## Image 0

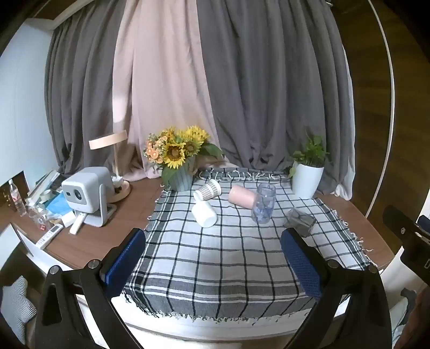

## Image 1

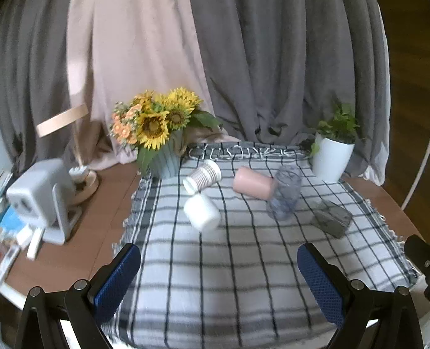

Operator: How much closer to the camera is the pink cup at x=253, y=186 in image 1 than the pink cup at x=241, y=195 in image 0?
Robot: 3.9 inches
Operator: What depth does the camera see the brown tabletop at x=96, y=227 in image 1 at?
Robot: 16.4 inches
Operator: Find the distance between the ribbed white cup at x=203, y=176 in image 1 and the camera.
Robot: 20.4 inches
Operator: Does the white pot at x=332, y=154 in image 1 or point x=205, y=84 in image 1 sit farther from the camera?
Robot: point x=205, y=84 in image 1
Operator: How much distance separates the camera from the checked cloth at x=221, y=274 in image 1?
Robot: 12.5 inches
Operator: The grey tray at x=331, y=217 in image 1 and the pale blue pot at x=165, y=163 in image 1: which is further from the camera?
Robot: the pale blue pot
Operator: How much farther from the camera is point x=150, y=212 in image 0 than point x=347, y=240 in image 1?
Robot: 8.6 inches
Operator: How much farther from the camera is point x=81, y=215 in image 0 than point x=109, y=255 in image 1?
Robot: 5.3 inches
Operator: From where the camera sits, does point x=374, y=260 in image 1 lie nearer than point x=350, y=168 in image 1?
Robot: yes
